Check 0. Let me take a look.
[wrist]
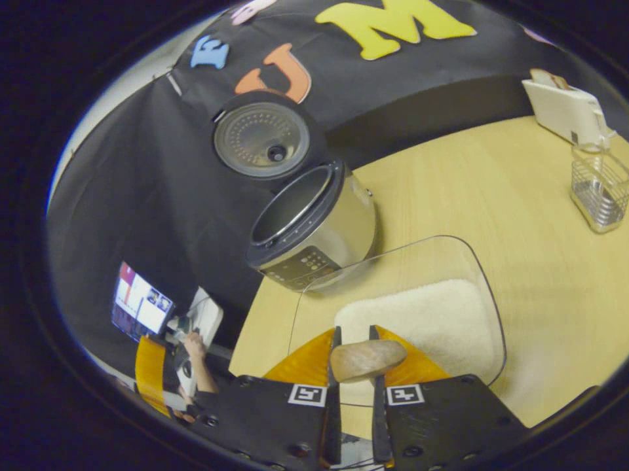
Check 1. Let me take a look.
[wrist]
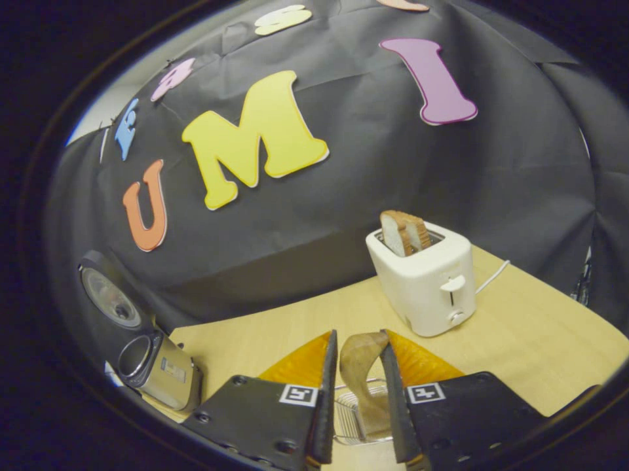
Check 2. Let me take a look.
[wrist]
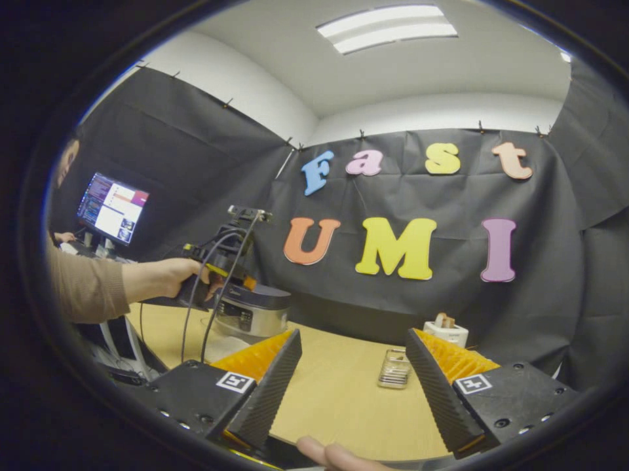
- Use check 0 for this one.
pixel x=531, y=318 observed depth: 13.0 centimeters
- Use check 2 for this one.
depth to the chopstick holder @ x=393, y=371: 37.3 centimeters
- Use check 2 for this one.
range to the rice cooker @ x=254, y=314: 57.5 centimeters
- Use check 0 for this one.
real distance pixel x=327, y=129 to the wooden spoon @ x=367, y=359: 75.6 centimeters
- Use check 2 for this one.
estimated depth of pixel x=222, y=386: 6.5 centimeters
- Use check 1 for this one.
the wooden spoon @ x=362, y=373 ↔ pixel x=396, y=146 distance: 44.5 centimeters
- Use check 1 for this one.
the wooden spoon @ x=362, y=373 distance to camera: 10.7 centimeters
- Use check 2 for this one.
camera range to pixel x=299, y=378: 40.8 centimeters
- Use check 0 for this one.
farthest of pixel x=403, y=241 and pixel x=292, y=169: Pixel x=292, y=169
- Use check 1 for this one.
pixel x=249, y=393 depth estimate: 6.0 centimeters
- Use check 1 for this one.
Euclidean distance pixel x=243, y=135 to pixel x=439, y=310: 56.5 centimeters
